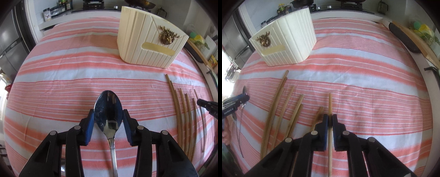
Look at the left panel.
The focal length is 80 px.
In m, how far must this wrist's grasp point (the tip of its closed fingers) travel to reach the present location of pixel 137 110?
0.051

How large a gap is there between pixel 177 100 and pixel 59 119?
0.251 meters

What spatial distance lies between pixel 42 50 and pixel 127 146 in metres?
0.360

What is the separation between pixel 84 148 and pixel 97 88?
10.7 cm

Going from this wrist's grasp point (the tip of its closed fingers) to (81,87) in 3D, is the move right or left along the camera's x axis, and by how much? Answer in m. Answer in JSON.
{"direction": "left", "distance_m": 0.049}

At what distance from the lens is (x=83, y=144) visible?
6.2cm

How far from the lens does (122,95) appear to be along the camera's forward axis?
0.148 meters

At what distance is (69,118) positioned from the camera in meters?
0.122

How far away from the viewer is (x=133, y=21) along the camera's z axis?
10.5 cm

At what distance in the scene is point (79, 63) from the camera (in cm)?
17.7

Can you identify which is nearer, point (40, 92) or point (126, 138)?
point (126, 138)

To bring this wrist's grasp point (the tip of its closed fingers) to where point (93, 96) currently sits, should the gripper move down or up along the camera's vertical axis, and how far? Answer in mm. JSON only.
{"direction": "up", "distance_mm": 24}

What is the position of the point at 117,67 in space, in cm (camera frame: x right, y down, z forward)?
(2.0, -4.9, 17.9)

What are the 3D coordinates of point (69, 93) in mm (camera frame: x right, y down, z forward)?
(-71, 6, 143)

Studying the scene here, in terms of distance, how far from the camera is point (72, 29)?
28.3cm

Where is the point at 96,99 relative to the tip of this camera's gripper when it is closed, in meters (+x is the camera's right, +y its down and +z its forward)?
(-0.020, -0.019, 0.012)

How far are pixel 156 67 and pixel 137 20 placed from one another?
0.137 m

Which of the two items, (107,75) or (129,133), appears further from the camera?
(107,75)

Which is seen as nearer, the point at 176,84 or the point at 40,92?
the point at 40,92

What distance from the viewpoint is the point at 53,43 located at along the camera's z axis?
0.734ft

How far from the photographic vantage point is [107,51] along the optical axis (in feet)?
0.665

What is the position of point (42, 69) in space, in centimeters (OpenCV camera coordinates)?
(-17.3, -5.5, 16.5)

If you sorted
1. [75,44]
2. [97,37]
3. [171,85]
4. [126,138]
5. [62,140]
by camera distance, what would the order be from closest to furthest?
[62,140], [126,138], [171,85], [75,44], [97,37]

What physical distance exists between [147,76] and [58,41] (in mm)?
312

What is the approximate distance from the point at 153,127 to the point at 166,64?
166mm

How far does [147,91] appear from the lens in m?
0.156

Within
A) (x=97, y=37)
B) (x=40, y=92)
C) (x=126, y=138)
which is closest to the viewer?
(x=126, y=138)
